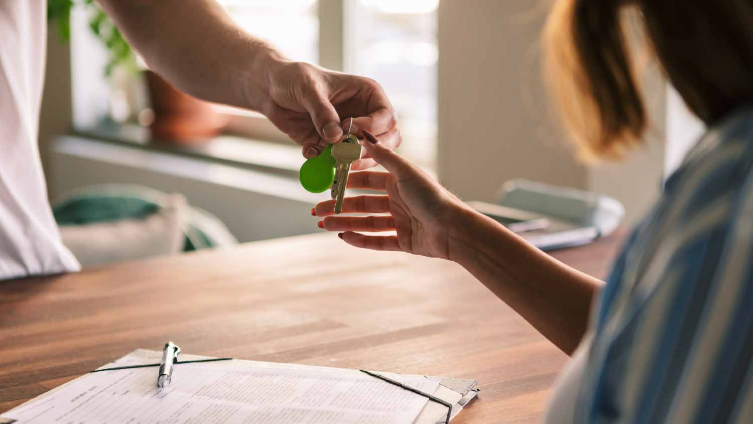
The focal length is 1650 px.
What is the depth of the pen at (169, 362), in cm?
115.9
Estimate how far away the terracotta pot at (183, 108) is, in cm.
426.6
